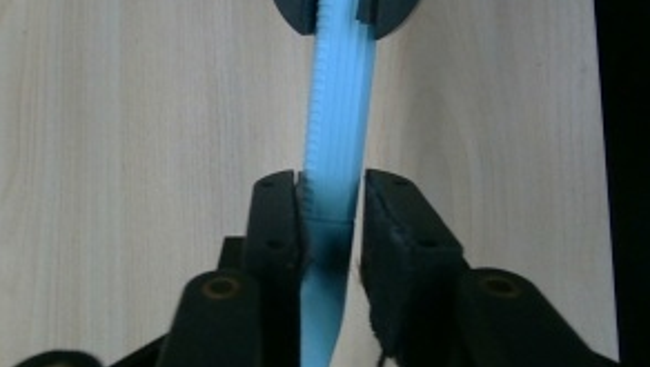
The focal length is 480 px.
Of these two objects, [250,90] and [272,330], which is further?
[250,90]

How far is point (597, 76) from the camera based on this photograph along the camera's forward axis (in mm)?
187

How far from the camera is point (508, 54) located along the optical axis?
18.9cm

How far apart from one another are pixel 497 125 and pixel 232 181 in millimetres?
106

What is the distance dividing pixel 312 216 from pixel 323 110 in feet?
0.066

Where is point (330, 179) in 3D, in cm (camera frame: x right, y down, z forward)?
(0.1, -0.1, 9.1)

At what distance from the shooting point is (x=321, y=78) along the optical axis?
0.290 ft

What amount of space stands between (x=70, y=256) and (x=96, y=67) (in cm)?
8.2

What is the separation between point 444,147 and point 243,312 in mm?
145

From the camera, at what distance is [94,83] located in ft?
0.658

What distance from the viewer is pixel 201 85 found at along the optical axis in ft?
0.647

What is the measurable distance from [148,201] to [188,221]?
0.76 inches

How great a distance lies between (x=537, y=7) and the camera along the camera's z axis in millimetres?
189

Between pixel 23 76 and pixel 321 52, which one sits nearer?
pixel 321 52

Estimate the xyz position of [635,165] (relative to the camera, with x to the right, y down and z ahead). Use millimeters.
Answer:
(137, -8, 222)

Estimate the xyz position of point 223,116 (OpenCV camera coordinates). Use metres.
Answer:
(-0.042, -0.027, 0.196)

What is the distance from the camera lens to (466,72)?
0.190 metres

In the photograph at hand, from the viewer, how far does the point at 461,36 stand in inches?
7.51

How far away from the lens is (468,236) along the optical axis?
18.8 centimetres

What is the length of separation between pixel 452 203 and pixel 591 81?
0.069 metres

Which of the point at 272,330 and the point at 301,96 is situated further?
the point at 301,96
